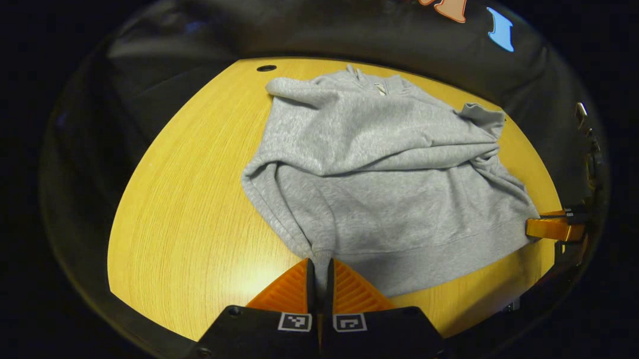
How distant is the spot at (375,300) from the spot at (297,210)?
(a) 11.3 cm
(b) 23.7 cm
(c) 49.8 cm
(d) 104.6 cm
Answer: a
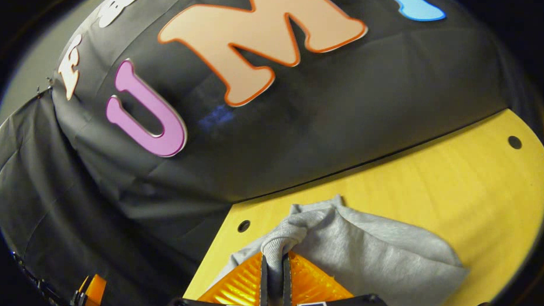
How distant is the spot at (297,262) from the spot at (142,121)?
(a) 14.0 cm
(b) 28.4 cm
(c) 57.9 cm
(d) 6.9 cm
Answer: c
